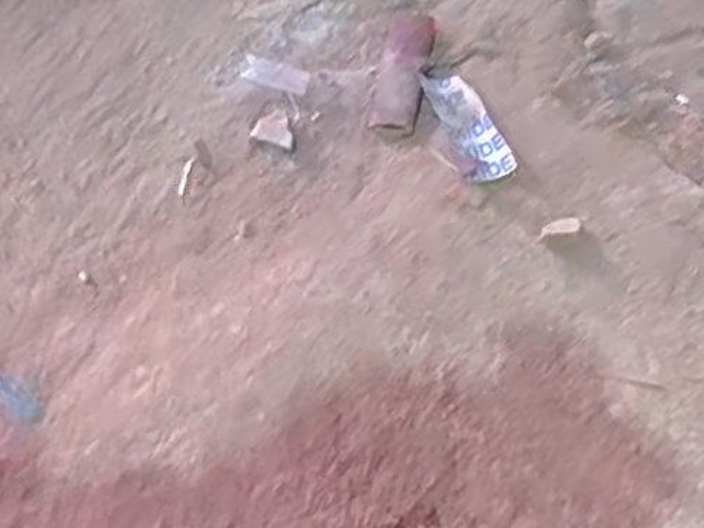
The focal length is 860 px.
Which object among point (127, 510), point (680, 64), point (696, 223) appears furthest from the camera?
point (680, 64)

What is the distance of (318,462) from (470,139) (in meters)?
0.239

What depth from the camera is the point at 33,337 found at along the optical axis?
1.845 ft

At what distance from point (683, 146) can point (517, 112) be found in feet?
0.395

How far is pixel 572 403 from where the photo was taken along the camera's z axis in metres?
0.525

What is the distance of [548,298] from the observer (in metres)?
0.546

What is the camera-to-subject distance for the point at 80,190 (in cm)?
60.4

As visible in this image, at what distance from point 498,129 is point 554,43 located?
0.095 metres

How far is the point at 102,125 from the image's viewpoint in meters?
0.620

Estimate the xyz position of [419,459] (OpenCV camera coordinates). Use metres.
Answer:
(0.040, 0.116, 0.512)

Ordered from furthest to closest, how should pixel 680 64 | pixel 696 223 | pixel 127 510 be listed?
pixel 680 64
pixel 696 223
pixel 127 510

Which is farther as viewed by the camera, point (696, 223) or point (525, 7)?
point (525, 7)

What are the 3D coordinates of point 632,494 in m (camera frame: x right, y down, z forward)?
(0.166, 0.137, 0.504)

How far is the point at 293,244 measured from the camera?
0.576m

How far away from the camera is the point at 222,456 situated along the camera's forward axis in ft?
1.695

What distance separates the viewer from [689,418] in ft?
1.695

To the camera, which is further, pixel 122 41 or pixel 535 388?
pixel 122 41

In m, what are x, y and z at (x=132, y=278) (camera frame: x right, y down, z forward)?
(-0.144, 0.010, 0.577)

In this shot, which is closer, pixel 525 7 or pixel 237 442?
pixel 237 442

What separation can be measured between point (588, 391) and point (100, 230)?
338 millimetres

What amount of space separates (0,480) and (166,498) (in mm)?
100

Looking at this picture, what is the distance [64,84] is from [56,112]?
0.075ft

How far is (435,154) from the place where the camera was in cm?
58.9
